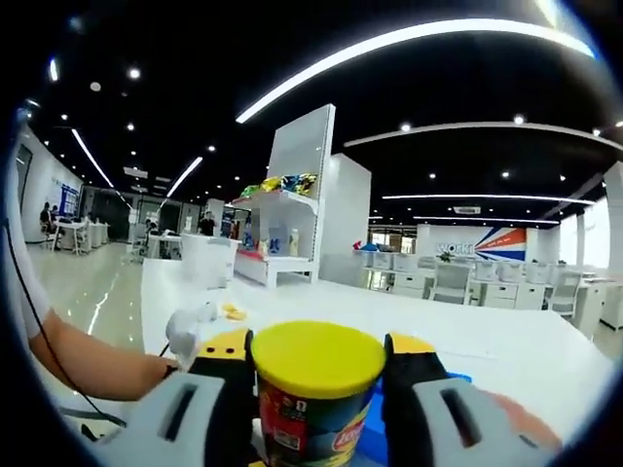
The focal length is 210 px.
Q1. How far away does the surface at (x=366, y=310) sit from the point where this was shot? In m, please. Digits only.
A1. 0.800

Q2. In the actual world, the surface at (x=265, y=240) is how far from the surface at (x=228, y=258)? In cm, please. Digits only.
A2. 23.7

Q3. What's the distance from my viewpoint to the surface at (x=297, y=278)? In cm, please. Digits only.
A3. 140.0

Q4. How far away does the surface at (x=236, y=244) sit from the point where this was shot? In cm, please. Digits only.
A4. 105.8

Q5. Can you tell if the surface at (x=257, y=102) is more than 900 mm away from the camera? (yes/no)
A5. Yes.

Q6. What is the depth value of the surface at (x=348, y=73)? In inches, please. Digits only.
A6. 73.1

